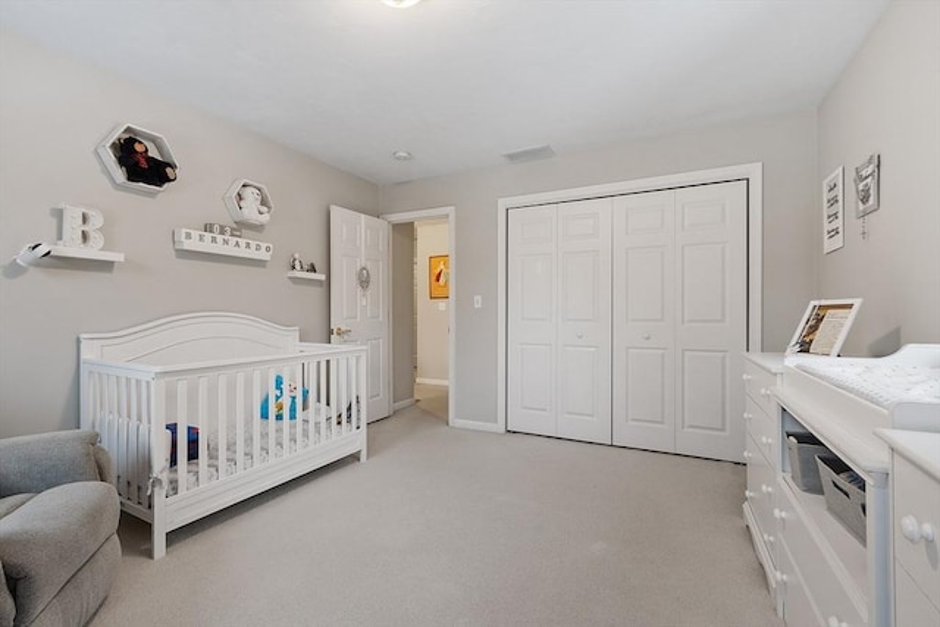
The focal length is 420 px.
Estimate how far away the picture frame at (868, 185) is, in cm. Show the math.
Opposite edges: (868, 156), (868, 215)
Physical span: about 26.1 cm
Span in the image = 215 - 156 = 59 px
Distance = focal length * physical span / span in the image = 420 * 26.1 / 59 = 185.8 cm
